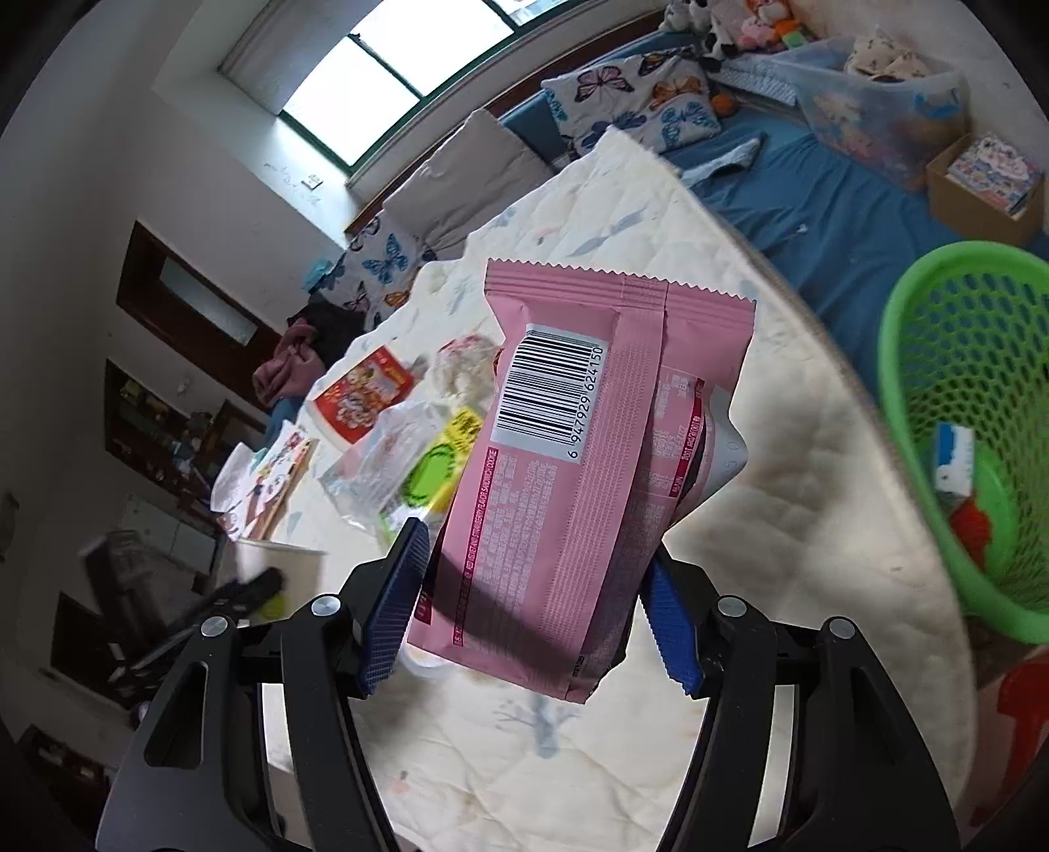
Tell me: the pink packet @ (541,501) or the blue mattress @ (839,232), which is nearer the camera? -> pink packet
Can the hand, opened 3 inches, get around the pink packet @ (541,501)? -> yes
